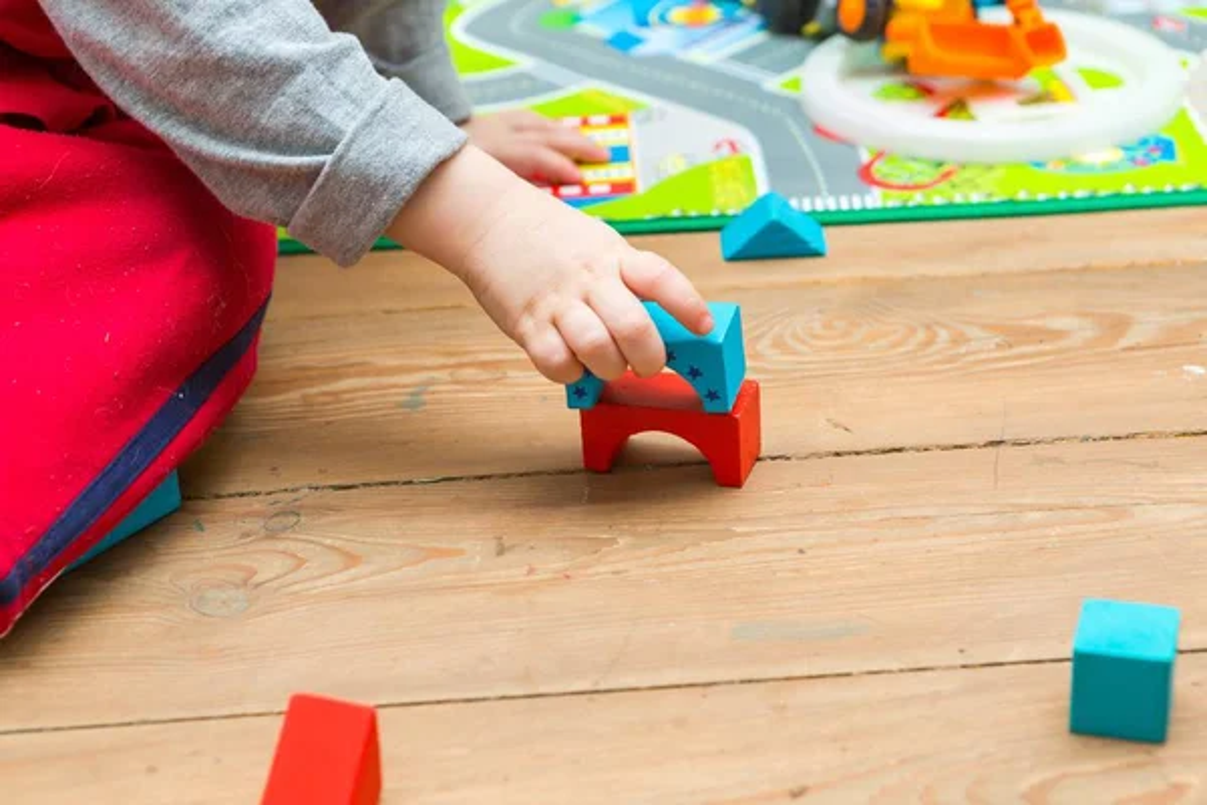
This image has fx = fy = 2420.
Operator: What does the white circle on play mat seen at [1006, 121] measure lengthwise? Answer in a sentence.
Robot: I'd guess 18.5 centimetres.
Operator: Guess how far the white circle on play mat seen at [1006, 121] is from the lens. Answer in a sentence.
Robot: That's 118.1 centimetres.
